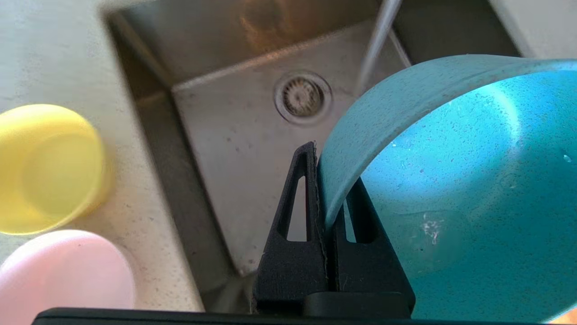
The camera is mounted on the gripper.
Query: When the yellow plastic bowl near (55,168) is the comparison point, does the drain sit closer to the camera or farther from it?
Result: farther
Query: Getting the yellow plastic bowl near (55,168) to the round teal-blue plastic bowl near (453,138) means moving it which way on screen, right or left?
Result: right
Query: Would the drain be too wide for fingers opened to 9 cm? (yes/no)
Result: yes
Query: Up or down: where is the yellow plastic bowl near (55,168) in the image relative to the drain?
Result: down
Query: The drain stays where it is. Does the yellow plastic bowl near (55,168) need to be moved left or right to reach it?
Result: right
